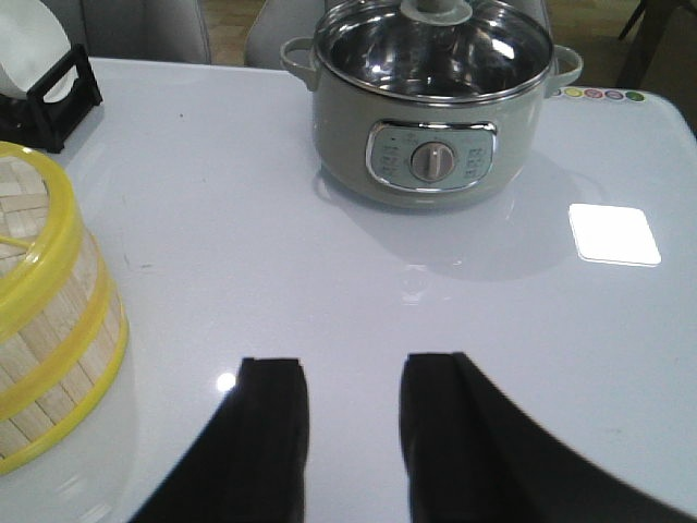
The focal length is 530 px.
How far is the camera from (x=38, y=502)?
36.5cm

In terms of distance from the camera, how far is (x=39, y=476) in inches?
14.84

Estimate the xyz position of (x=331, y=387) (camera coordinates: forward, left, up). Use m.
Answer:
(0.429, 0.011, -0.110)

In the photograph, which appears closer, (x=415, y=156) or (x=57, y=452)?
(x=57, y=452)

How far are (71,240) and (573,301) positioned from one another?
16.55 inches

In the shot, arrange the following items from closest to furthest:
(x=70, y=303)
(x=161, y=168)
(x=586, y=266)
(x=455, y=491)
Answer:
(x=455, y=491), (x=70, y=303), (x=586, y=266), (x=161, y=168)

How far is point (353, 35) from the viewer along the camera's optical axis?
58.7cm

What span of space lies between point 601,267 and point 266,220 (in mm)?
341

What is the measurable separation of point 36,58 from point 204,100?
198 mm

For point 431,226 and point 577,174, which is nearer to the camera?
point 431,226

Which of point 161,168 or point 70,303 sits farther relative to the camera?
point 161,168

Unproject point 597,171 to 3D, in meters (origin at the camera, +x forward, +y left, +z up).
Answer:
(0.639, -0.299, 0.092)

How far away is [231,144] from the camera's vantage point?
66.2cm

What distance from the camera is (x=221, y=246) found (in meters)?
0.538

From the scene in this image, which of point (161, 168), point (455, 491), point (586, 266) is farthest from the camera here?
point (161, 168)

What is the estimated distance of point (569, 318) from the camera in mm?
484

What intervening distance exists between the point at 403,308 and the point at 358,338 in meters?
0.053

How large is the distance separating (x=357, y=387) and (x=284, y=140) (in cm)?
35.7

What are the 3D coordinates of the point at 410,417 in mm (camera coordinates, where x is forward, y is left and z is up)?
(97, -12, -31)

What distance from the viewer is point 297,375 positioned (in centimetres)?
10.6

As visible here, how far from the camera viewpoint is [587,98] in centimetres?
75.5

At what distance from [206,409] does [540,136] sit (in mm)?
522

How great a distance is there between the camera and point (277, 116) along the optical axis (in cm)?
70.9
